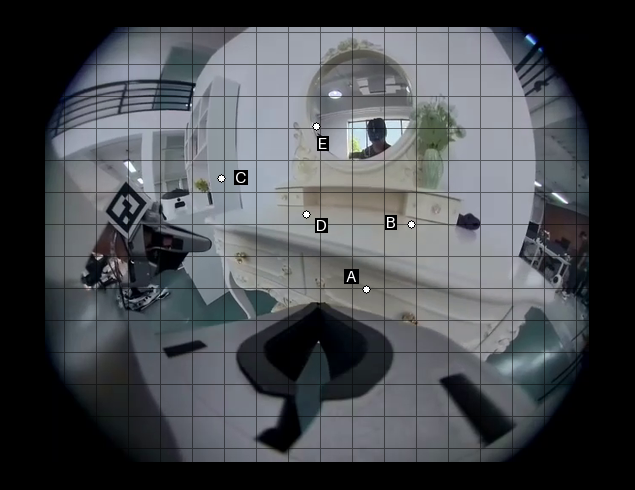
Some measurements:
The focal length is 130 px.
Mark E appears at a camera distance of 19.0 inches.
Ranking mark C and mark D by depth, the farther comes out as mark C.
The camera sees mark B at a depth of 11.0 inches.
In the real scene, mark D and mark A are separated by 10.8 inches, point to point.
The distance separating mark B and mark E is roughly 23.0 inches.
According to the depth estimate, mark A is 7.2 inches from the camera.
